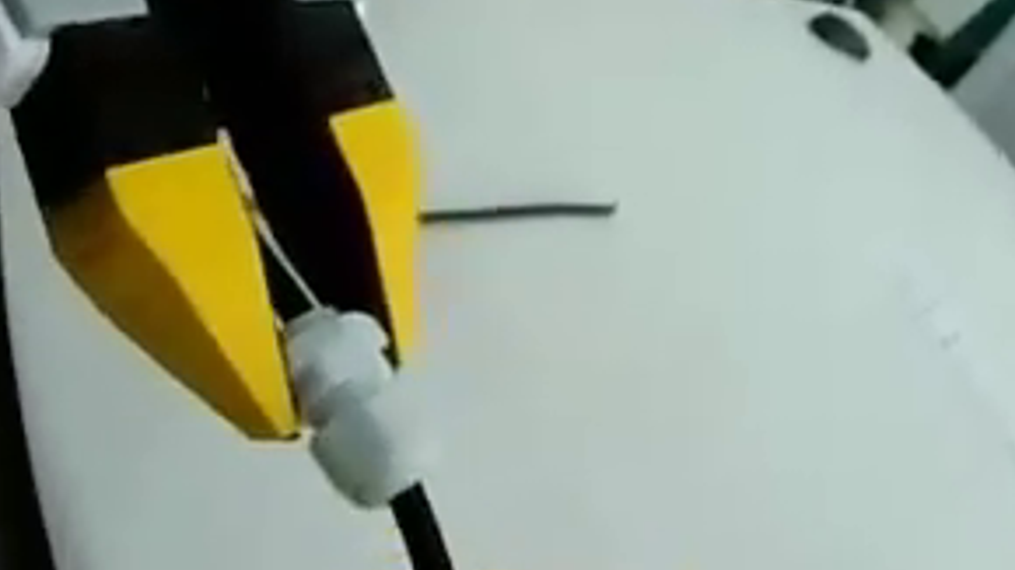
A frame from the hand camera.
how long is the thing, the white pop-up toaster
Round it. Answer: Not in this picture.
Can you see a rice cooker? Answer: No.
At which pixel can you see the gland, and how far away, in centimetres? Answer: (355, 403), 11 centimeters
